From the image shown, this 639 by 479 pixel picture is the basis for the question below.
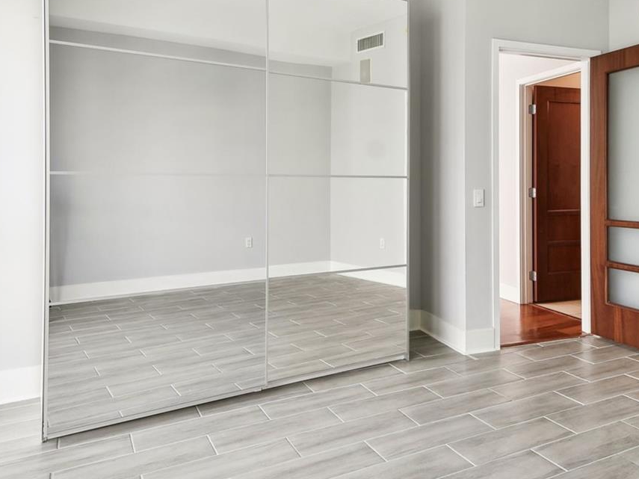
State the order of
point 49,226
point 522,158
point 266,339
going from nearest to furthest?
point 49,226 < point 266,339 < point 522,158

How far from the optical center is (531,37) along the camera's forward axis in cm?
382

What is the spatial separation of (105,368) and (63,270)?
558 millimetres

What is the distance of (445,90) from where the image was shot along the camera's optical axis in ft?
13.0

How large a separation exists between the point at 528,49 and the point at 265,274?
267 centimetres

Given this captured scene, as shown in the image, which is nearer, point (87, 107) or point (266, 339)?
point (87, 107)

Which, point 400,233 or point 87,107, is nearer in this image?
point 87,107

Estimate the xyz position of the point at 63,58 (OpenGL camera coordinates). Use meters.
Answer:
(-1.28, 0.93, -2.70)

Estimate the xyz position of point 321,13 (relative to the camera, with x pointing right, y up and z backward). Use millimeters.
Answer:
(23, 1496, -3314)

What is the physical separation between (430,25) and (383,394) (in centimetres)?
288

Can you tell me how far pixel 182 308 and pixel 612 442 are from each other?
7.68 feet

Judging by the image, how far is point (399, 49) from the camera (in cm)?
366

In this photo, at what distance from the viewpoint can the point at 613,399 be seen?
299cm

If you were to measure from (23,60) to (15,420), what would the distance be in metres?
1.99

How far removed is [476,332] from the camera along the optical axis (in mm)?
3904

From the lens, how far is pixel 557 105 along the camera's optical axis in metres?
5.15

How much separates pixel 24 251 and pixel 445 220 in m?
2.84

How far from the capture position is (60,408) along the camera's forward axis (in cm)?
287

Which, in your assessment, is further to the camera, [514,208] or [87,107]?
[514,208]

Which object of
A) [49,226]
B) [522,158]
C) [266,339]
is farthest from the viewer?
[522,158]

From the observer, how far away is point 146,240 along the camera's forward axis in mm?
2976

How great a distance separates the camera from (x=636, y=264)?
151 inches

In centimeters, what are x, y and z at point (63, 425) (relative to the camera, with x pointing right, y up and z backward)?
(-126, -91, -287)
